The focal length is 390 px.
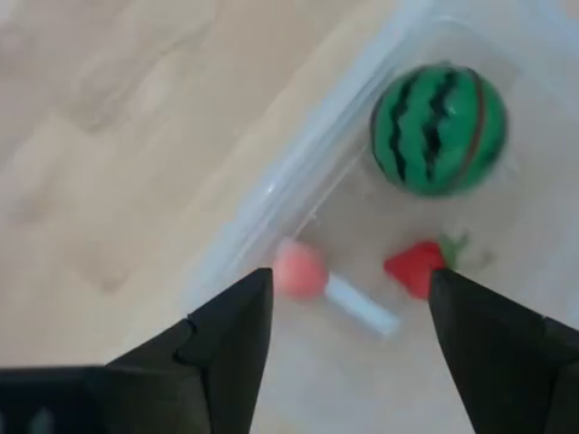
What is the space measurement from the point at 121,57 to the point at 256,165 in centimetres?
9.4

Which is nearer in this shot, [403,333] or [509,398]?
[509,398]

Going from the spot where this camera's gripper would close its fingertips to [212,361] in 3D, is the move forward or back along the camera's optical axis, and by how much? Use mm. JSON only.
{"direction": "back", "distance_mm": 44}

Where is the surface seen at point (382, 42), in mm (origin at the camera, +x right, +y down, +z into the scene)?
(51, -94, 208)

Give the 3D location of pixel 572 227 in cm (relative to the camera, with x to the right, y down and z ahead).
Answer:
(16.0, 0.6, 20.8)

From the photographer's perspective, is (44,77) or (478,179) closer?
(478,179)

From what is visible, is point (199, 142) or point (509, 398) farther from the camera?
point (199, 142)

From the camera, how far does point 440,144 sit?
15.1 cm

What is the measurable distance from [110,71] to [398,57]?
0.518 feet

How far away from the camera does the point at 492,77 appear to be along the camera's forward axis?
0.672 feet

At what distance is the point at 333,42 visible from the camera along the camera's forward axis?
0.691 ft

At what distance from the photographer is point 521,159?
8.14 inches

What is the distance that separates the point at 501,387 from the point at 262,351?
2.05 inches

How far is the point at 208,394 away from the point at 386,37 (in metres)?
0.20

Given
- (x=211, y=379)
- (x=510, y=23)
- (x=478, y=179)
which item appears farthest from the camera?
(x=510, y=23)

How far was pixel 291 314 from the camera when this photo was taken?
22.4cm

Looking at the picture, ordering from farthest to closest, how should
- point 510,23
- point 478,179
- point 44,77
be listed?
point 44,77 > point 510,23 > point 478,179

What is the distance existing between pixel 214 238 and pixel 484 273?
6.09 inches

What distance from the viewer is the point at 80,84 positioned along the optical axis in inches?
8.79

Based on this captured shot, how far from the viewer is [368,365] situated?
0.733 feet

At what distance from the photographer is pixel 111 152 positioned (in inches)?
8.86

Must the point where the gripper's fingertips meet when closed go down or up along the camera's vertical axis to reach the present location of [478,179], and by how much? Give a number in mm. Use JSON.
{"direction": "up", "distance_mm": 36}

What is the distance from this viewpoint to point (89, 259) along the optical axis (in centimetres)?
23.1

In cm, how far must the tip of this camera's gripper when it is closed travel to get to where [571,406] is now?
6.1

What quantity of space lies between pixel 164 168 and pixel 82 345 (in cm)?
11.5

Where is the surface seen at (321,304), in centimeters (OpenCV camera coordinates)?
(1.9, 5.0, 22.3)

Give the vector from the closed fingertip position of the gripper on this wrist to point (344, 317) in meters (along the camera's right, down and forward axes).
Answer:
(0.013, 0.038, 0.114)
